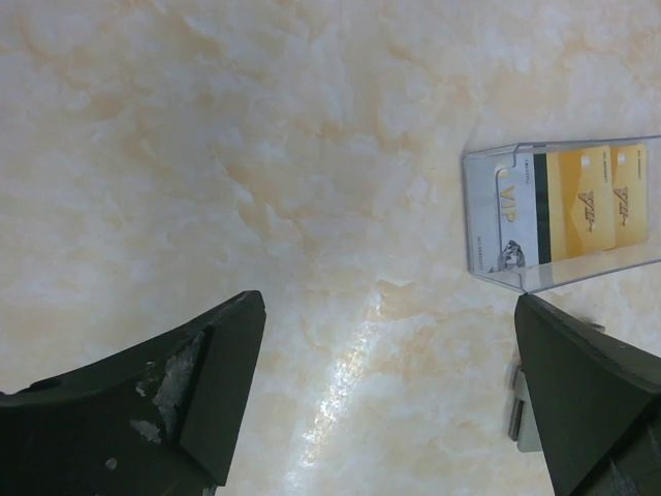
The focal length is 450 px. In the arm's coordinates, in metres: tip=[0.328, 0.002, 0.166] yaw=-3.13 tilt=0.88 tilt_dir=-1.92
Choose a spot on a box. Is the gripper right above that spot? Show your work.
Box: pixel (594, 207)
Going straight down, the gripper lands at: (294, 264)
Error right in the picture ≈ 0.243 m
Error up in the picture ≈ 0.040 m
Picture right, in the arm's axes = (cos(yaw), sin(yaw)) = (cos(-3.13), sin(-3.13)) = (-1.000, -0.012)
Picture up, in the arm's axes = (-sin(yaw), cos(yaw)) = (0.012, -1.000)
Move = error right * picture right + error up * picture up = 0.243 * (-1.000, -0.012) + 0.040 * (0.012, -1.000) = (-0.243, -0.043) m
New position = tip + move = (0.328, 0.002) + (-0.243, -0.043) = (0.085, -0.041) m
Distance to move = sqrt((-0.243)^2 + (-0.043)^2) = 0.247 m
Lined up (within 0.02 m)? 0.247 >= 0.02, so no
